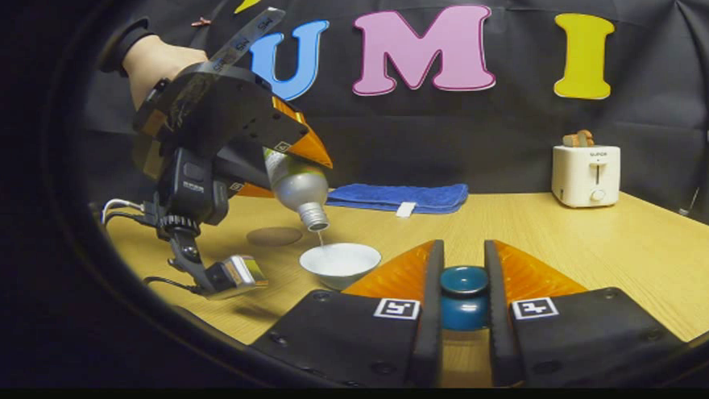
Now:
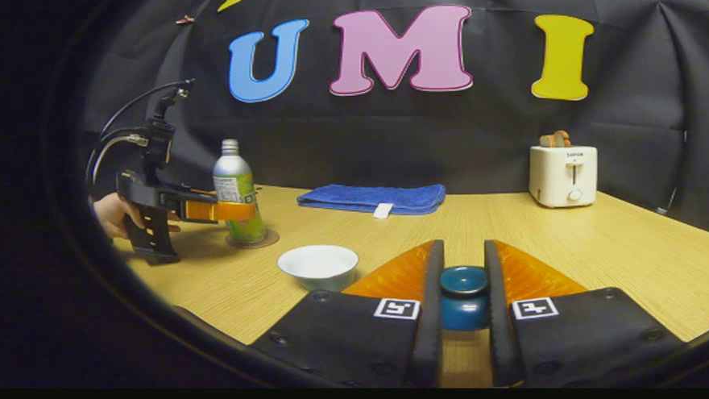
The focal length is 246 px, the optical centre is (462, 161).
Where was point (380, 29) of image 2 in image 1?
[401, 29]
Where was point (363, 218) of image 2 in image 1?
[386, 217]
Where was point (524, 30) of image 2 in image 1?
[545, 29]
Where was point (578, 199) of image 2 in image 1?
[600, 199]
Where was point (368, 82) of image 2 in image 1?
[391, 82]
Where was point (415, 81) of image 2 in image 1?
[438, 80]
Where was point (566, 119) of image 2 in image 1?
[589, 118]
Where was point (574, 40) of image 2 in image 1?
[595, 39]
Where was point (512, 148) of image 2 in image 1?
[535, 148]
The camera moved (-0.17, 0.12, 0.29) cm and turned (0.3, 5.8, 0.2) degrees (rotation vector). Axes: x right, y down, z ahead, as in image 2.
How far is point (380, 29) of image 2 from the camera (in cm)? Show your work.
Same point in image 1: (401, 29)
Lens distortion: too large to triangulate
Depth ≈ 50.0 cm
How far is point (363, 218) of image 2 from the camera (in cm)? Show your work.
Same point in image 1: (386, 217)
Lens distortion: too large to triangulate
Depth ≈ 43.1 cm
